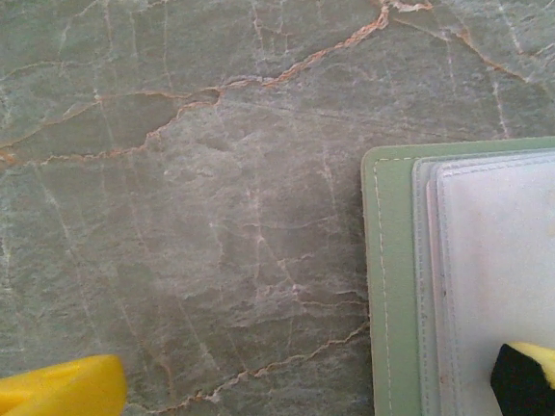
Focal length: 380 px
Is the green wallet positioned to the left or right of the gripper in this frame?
With respect to the fingers, the green wallet is located on the right.

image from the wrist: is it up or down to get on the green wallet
The gripper, to aim squarely at the green wallet, must move in the image up.

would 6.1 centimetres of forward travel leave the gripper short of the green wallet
Nope.

